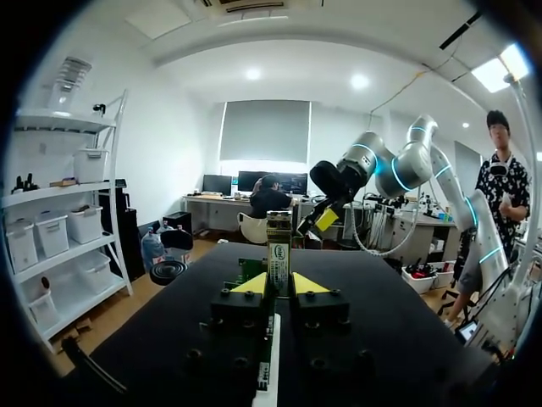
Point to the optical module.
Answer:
(279, 248)

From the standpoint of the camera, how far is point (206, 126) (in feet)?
9.878

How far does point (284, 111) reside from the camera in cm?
288.9

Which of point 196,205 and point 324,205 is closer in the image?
point 324,205

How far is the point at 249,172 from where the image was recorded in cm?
293.0

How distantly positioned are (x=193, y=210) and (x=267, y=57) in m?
2.685

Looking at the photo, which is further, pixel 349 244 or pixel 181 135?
pixel 181 135

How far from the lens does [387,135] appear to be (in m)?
2.630

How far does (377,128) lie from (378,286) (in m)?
3.218

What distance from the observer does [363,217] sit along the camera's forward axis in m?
2.460

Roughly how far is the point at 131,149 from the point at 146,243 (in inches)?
44.35

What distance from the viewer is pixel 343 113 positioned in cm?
276.5

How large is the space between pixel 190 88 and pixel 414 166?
3.315 m

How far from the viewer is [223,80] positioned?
2.183m

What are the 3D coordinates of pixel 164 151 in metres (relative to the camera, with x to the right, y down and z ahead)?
(-1.644, -0.803, 2.089)

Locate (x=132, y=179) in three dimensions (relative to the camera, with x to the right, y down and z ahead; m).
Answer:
(-1.756, -0.335, 1.581)

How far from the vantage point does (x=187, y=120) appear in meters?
2.442

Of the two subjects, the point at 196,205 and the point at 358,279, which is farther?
the point at 196,205
